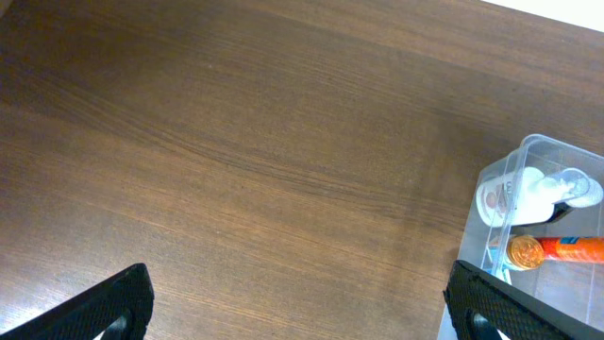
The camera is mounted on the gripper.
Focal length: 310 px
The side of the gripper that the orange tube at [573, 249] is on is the right.
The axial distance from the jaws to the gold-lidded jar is 8.5 inches.
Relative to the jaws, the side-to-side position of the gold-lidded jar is 10.6 inches right.
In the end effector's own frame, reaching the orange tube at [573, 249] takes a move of 11.8 inches right, 6.1 inches down and 7.6 inches forward.
